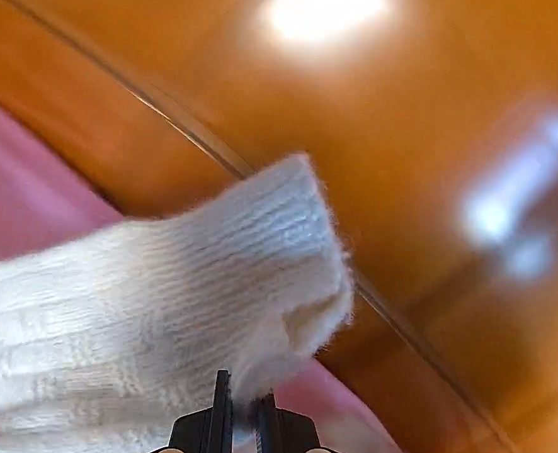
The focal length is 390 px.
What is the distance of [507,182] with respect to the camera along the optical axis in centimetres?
40.3

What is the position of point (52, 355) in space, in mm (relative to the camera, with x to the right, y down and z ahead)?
(-104, 57, 151)

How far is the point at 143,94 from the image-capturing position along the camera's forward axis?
395mm

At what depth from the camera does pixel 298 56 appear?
1.217 feet

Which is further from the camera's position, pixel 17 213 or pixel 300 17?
pixel 300 17

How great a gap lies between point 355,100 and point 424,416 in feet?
1.619

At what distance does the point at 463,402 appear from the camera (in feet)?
1.775

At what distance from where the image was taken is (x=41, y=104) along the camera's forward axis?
39.2 cm

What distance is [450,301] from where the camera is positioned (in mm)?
475

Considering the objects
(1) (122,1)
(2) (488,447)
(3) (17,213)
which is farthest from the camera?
(2) (488,447)

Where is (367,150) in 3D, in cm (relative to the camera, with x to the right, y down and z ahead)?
(9.5, -8.3, 40.7)

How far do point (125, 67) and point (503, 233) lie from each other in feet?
1.572

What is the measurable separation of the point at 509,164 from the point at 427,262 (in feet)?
0.526

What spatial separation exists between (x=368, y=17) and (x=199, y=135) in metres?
0.218

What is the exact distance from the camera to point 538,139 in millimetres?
378

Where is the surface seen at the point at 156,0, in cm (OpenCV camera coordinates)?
(-12.0, -24.4, 34.8)

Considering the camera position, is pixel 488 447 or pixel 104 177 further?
pixel 488 447

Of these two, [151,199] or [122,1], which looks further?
[151,199]

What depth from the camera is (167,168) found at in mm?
427

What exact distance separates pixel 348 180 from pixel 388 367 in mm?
278

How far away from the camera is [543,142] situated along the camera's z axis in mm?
378

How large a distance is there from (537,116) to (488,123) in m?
0.069

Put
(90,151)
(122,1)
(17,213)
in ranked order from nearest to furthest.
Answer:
(17,213) < (122,1) < (90,151)
